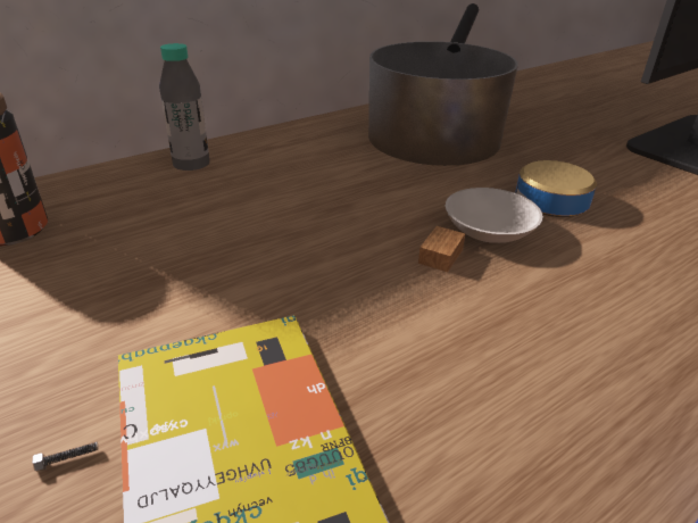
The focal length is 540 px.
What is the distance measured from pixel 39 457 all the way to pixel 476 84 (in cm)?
58.6

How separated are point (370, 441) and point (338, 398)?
4.2 centimetres

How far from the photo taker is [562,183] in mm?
603

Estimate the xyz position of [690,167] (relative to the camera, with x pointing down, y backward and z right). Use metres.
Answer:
(-0.124, -0.712, 0.449)

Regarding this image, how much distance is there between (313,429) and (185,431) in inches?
3.20

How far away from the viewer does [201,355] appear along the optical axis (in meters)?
0.400

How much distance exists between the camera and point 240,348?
0.407 metres

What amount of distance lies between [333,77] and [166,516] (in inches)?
34.56

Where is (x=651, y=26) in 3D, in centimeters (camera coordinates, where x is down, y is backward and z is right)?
(-69.1, -158.3, 89.1)

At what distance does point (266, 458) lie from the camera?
1.082 ft

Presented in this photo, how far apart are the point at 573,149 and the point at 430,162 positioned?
0.222 metres

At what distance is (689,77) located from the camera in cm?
108.8

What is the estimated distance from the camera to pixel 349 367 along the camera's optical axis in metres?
0.414

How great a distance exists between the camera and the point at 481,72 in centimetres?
80.6

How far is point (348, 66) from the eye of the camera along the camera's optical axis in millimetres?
1029

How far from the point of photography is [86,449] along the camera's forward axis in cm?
34.2

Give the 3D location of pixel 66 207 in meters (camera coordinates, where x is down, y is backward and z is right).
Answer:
(-0.062, -0.607, -0.322)

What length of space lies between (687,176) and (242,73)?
688mm
